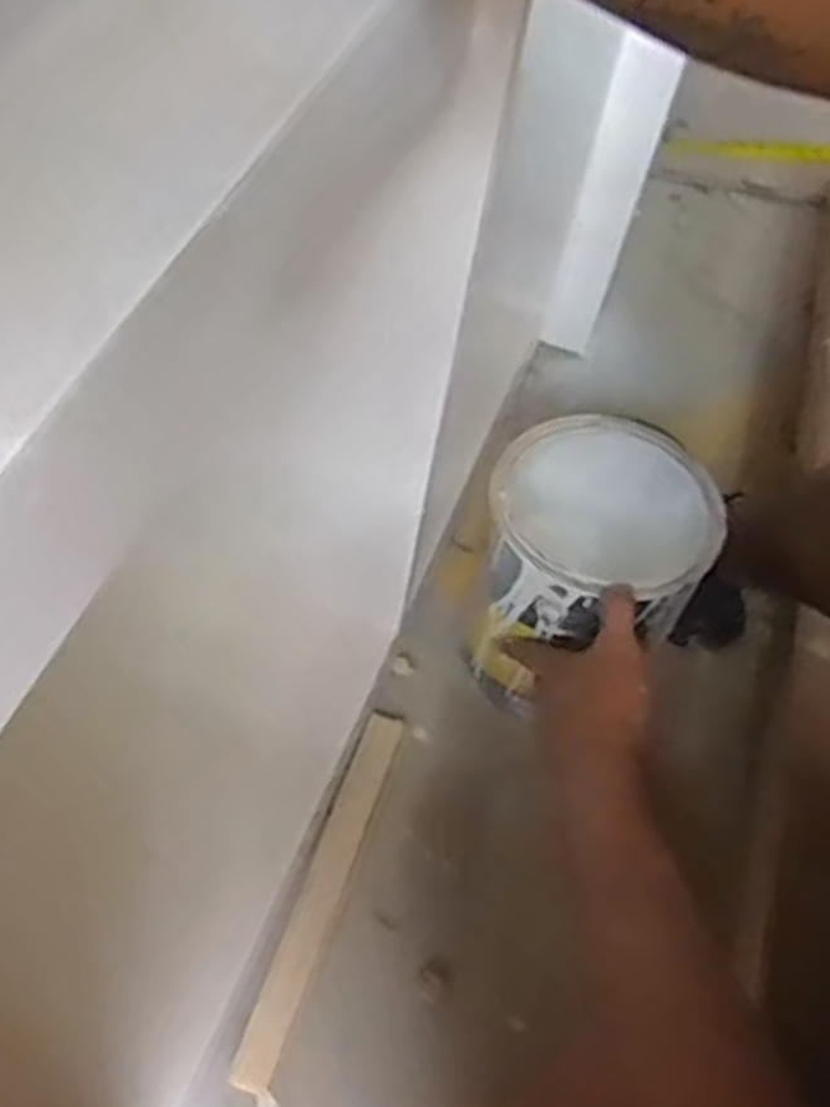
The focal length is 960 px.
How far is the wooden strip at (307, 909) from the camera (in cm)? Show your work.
Endpoints: (384, 711), (248, 1098)
Physical span ~ 30.9 cm
Span in the image = sqrt((384 - 248)**2 + (1098 - 711)**2) = 410 px
Depth = focal length * physical span / span in the image = 960 * 30.9 / 410 = 72.4 cm
